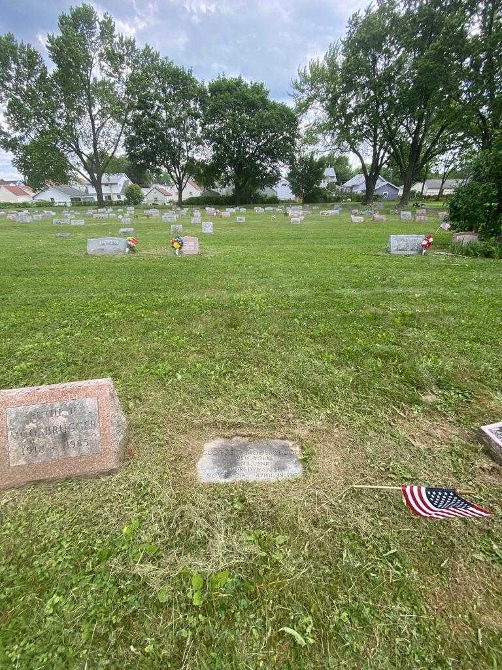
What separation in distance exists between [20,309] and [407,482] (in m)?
6.06

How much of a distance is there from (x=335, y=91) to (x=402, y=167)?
10.3 metres

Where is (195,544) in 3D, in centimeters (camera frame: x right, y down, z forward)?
(-34, 128, 189)

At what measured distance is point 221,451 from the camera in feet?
8.34

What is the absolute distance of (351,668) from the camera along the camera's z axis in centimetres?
141

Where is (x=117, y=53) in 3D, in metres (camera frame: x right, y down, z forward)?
(-14.21, -29.85, 32.84)

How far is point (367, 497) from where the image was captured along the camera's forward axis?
217cm

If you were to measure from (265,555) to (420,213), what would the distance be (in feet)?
86.8

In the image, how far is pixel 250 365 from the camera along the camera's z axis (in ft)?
12.1

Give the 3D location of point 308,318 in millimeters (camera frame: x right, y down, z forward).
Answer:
(940, -271, 5020)

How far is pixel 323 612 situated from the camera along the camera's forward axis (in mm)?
1583

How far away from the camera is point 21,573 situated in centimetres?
174

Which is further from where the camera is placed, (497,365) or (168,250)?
(168,250)

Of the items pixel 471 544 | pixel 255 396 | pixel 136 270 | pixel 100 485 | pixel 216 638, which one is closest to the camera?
pixel 216 638

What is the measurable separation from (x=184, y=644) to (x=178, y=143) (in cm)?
4786

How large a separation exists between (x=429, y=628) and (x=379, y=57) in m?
39.2

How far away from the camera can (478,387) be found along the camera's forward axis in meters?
3.30

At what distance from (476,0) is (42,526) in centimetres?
3566

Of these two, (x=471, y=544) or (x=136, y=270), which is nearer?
(x=471, y=544)

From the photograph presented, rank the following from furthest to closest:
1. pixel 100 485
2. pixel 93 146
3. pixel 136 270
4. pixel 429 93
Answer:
pixel 93 146
pixel 429 93
pixel 136 270
pixel 100 485

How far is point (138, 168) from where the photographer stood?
42750mm

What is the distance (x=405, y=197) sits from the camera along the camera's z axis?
31078mm
